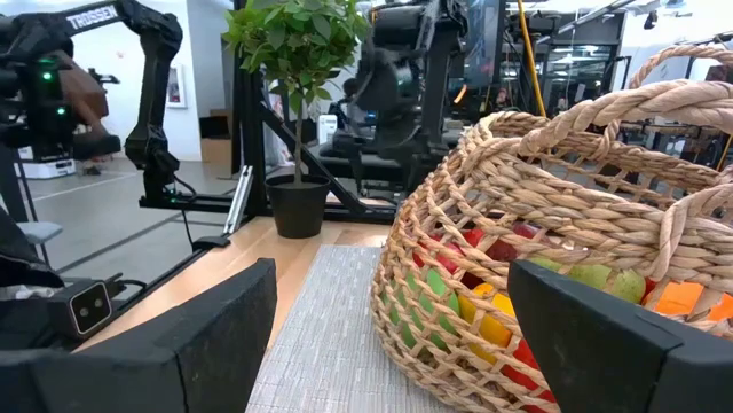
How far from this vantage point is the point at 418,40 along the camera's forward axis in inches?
19.34

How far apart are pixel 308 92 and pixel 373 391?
18.51 inches

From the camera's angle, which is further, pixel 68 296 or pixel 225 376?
pixel 68 296

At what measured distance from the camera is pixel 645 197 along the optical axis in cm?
41.1

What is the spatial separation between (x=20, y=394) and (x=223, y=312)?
3.7 centimetres

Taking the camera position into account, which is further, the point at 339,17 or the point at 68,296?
the point at 339,17

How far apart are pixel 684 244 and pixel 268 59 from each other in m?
0.561

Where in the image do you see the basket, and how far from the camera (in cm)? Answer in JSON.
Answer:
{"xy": [550, 231], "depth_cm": 22.9}

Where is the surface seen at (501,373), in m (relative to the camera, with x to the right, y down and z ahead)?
(0.091, 0.109, 0.245)

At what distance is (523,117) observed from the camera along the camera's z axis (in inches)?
16.01

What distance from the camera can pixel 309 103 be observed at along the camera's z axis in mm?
638

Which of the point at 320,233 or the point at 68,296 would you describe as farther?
the point at 320,233

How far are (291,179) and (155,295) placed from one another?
32.8cm

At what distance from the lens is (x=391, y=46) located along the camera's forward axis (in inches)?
19.76

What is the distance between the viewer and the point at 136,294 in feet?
1.505

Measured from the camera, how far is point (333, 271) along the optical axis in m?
0.551

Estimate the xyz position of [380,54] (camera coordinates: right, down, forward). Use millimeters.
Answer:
(21, -190, 459)

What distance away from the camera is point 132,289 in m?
0.504
